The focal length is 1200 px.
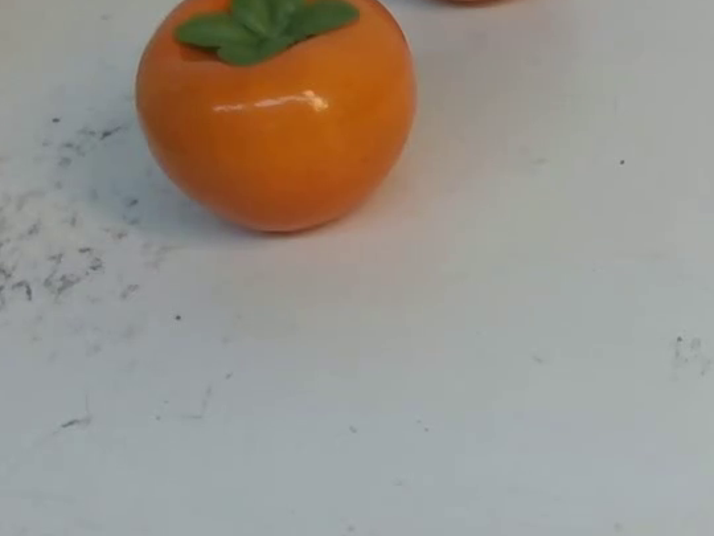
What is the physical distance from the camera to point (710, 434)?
286mm

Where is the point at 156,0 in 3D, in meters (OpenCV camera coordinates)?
(-0.080, -0.109, 0.517)

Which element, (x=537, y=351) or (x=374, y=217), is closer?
(x=537, y=351)

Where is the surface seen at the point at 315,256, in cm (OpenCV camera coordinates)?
(-1.2, -0.3, 36.8)

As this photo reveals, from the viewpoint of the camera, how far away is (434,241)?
365 millimetres

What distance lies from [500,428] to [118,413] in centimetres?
10.3

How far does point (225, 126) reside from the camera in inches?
13.46

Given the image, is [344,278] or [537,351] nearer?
[537,351]

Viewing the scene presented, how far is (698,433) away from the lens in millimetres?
287

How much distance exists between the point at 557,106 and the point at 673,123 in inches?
1.65

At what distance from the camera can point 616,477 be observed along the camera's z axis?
0.922 ft

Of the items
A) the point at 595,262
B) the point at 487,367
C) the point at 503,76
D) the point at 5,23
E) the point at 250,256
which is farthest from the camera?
the point at 5,23

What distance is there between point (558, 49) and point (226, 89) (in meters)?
0.150

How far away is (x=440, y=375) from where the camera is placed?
1.047 ft

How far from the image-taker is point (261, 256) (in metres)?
0.373

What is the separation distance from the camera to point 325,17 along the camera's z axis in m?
0.359

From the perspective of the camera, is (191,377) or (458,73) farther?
(458,73)

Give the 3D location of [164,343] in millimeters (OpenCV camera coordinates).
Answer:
(-53, 21, 348)

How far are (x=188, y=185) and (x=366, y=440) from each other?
0.335ft

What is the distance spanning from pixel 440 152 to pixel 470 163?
1.3 cm

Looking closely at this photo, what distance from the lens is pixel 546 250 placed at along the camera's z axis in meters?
0.352

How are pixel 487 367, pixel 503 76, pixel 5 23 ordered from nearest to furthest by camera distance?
pixel 487 367 < pixel 503 76 < pixel 5 23

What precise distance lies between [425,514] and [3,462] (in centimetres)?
11.3
